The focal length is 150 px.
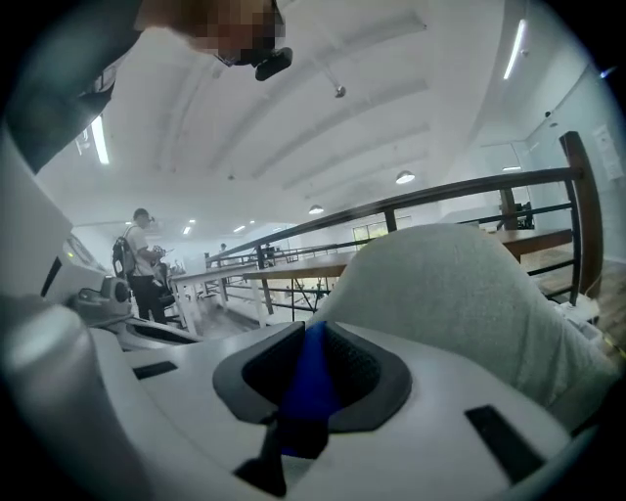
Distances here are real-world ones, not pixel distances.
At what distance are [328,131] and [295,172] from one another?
1883 mm

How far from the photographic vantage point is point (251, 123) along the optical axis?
2387 mm

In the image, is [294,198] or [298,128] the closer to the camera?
[298,128]

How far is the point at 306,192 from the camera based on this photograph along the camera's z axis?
5855 mm

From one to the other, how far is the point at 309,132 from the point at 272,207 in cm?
312.1

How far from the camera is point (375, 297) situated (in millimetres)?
243

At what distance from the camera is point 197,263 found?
1545mm

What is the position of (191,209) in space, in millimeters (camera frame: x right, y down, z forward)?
(-3873, -1239, 3792)

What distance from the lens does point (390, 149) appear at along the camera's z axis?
372.5 centimetres

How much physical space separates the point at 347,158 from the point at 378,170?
1.38 metres

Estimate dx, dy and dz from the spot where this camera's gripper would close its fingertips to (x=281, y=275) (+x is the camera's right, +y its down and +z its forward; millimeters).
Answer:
(-98, 32, 357)

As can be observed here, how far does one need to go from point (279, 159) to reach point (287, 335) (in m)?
4.75

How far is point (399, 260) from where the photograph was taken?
0.769 ft

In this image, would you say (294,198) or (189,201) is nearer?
(189,201)

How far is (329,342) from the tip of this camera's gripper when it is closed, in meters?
0.03

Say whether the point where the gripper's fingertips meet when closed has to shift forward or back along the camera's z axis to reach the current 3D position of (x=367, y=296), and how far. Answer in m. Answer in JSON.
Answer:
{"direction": "forward", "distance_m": 0.142}

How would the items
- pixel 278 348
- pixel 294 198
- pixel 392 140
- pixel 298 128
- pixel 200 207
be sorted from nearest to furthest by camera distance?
pixel 278 348 → pixel 298 128 → pixel 392 140 → pixel 200 207 → pixel 294 198

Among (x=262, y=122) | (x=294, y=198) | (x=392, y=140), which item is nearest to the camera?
(x=262, y=122)

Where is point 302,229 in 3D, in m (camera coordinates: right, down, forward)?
(-0.094, -0.165, 1.226)

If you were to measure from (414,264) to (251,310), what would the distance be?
2.15 meters

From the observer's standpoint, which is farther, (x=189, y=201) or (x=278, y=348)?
(x=189, y=201)

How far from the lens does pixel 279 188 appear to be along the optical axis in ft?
17.73

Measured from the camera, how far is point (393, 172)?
4.67 meters

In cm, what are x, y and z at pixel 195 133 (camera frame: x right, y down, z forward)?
(-243.4, -237.0, 205.6)

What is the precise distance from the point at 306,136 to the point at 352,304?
4.18 metres

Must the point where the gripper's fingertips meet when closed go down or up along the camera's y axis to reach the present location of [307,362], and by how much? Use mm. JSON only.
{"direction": "down", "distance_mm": 27}

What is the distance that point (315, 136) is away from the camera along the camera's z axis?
3.23 meters
